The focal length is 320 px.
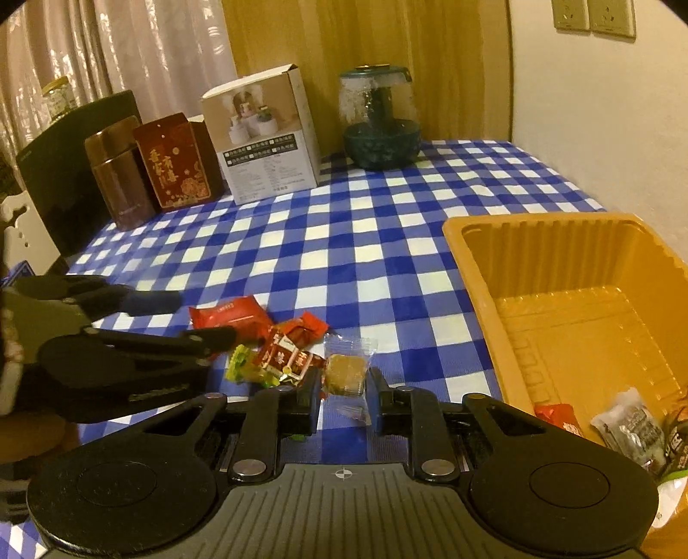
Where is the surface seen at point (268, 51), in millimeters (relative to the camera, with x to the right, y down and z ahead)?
(-123, -412, 414)

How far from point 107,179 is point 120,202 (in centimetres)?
5.1

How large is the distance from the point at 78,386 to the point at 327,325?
178mm

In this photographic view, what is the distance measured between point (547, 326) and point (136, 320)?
392 millimetres

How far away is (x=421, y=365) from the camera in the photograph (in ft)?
0.698

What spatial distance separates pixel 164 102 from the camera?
1.096 metres

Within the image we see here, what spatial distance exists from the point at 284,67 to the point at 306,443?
462 millimetres

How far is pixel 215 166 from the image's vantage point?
0.491 m

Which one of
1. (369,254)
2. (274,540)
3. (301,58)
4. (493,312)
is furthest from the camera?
(301,58)

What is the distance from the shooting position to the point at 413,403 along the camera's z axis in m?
0.085

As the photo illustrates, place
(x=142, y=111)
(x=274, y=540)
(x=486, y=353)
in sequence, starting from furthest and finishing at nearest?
(x=142, y=111) > (x=486, y=353) > (x=274, y=540)

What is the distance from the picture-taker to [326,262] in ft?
1.037

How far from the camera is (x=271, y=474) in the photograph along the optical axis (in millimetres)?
55

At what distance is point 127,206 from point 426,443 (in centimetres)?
59.0

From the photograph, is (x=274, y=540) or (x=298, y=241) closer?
(x=274, y=540)

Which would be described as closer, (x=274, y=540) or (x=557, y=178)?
(x=274, y=540)

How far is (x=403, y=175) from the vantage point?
447 mm

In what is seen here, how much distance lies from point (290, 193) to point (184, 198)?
0.195 m

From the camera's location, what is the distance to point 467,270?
181 millimetres

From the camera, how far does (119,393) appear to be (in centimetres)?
10.7

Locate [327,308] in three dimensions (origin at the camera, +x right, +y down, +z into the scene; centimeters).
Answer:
(-1.1, 1.0, 27.0)

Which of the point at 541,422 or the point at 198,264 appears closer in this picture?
the point at 541,422

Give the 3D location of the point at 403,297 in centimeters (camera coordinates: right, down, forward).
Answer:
(5.2, 0.0, 26.5)
